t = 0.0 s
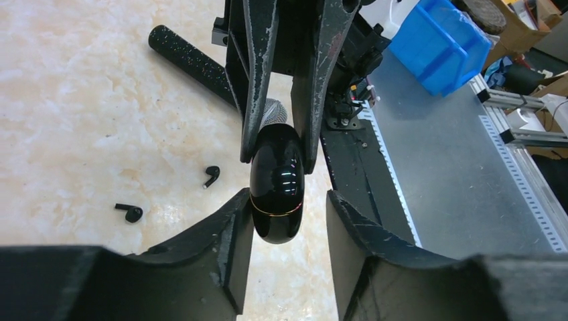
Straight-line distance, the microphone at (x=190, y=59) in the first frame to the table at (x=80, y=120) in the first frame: 16 centimetres.
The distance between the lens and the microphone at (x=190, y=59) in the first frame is 42 centimetres.
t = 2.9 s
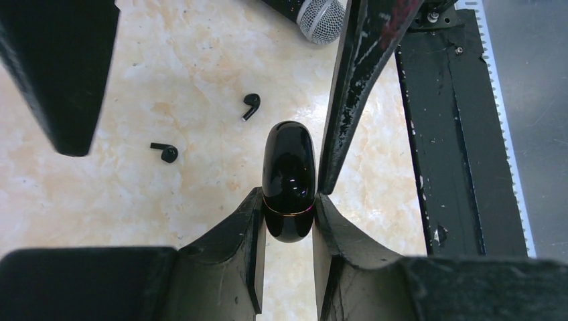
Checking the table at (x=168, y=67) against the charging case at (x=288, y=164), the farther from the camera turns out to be the table.
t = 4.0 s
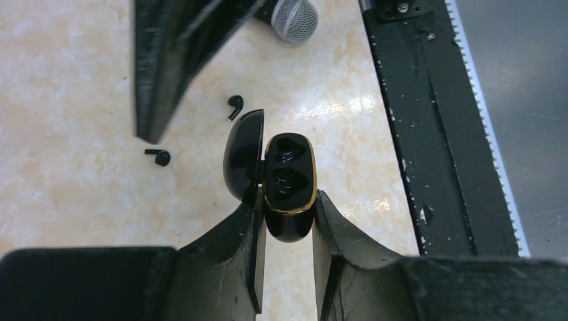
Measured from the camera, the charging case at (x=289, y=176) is 13 centimetres away.
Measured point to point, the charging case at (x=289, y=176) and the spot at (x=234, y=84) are 25 centimetres apart.
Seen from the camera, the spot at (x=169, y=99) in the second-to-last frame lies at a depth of 31 centimetres.
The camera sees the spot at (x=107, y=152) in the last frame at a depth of 32 centimetres.
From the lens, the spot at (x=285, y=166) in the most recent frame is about 13 centimetres away.
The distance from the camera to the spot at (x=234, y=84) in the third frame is 35 centimetres.
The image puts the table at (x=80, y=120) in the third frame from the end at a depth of 35 centimetres.
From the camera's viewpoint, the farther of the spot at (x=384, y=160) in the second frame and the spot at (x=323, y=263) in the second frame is the spot at (x=384, y=160) in the second frame.
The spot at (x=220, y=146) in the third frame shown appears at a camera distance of 33 centimetres.
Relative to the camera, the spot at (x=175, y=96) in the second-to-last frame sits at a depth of 31 centimetres.
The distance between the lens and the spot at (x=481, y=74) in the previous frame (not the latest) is 36 centimetres.
